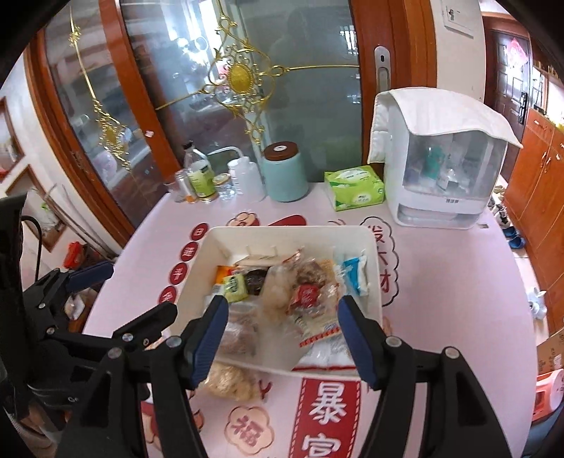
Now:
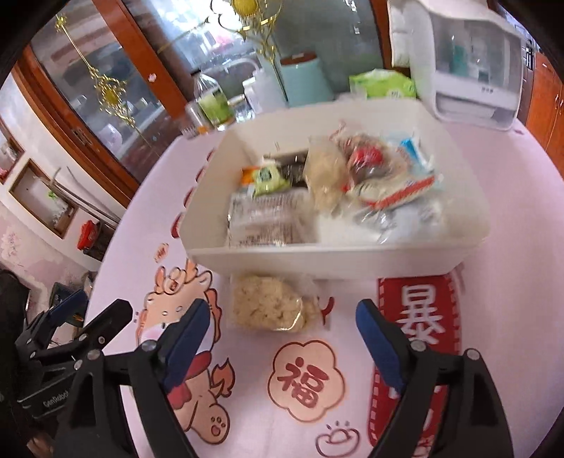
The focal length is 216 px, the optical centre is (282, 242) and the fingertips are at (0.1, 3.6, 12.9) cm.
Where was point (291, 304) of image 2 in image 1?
[242, 385]
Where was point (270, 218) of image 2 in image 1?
[232, 329]
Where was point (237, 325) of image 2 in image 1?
[207, 391]
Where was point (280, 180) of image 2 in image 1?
[243, 293]
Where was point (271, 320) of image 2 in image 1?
[228, 393]
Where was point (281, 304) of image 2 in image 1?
[236, 385]
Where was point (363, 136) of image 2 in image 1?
[312, 265]
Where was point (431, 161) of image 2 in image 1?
[368, 287]
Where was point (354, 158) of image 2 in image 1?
[294, 298]
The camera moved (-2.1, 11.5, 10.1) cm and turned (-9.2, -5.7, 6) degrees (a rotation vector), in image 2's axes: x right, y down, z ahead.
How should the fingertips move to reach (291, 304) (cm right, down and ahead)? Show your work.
Match in image 1: (242, 385)
Lens distortion: too large to triangulate
Depth by eye ≈ 20.5 cm
Right of the camera ≈ 0.9 cm
Down from the camera ≈ 6.1 cm
Offset = (right, down, depth) - fingertips = (0.9, 6.1, 20.5) - (0.1, 3.6, 12.9) = (0.8, 2.5, 7.6) cm
Between the fingers? no
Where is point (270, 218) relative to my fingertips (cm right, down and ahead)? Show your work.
Match in image 1: (232, 329)
Lens distortion: too large to triangulate
Depth by eye ≈ 23.1 cm
Right of the camera = (x - centre x) × depth / focal length = (270 - 282) × 23.1 / 216 = -1.3 cm
Down from the camera = (y - centre y) × depth / focal length = (218 - 242) × 23.1 / 216 = -2.6 cm
Offset = (right, down, depth) - fingertips = (-1.3, -2.6, 23.1) - (0.1, 3.6, 12.9) = (-1.4, -6.2, 10.2) cm
Between the fingers? no
